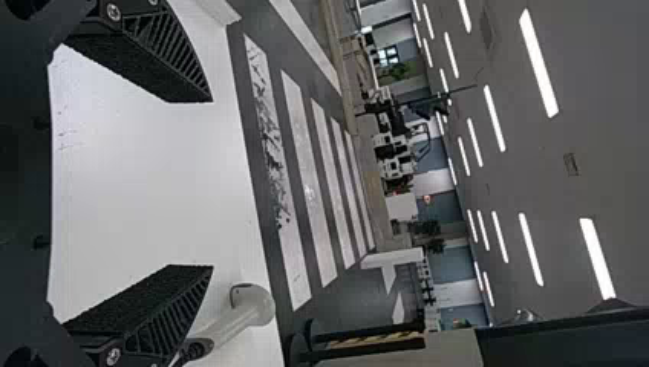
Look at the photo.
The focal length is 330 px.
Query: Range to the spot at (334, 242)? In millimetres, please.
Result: About 3876mm.
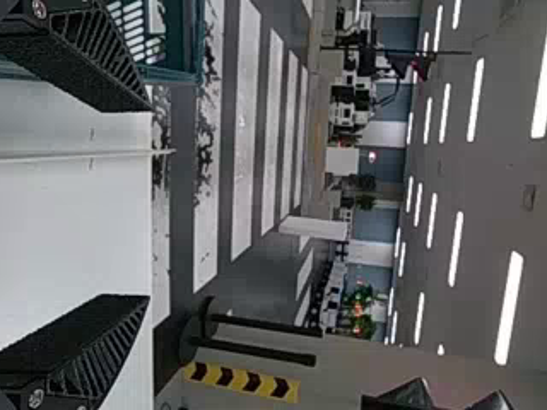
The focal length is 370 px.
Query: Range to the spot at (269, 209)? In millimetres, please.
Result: About 4458mm.
